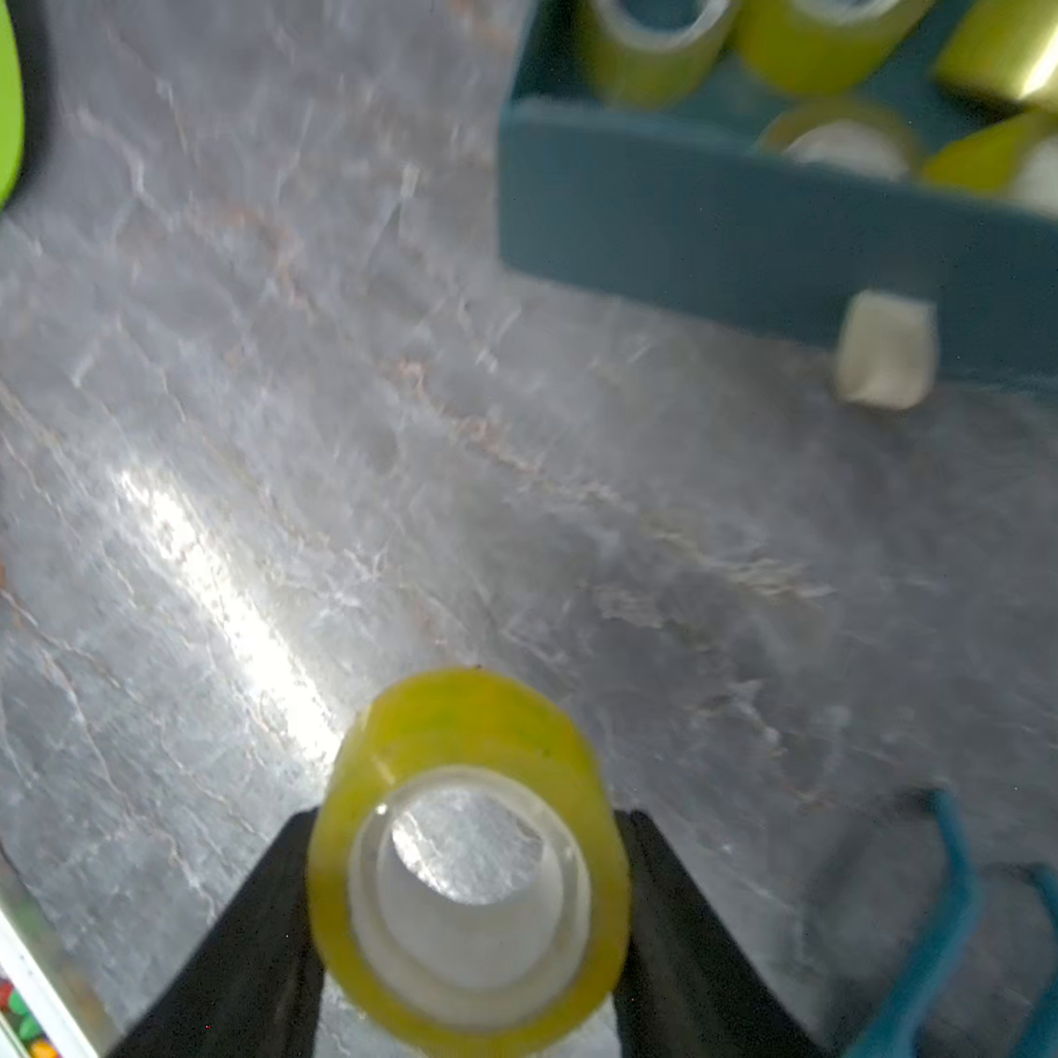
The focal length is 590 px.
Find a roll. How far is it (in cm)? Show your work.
Location: (647, 63)
Edge pixels: (579, 54), (719, 54)
Size in the image = 719 - 579 = 140 px
Real size ~ 3.8 cm
Distance from the camera = focal length * real size / size in the image = 590 * 3.8 / 140 = 16.0 cm
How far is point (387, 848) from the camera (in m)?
0.07
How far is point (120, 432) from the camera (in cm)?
17.4
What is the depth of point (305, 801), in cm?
16.9
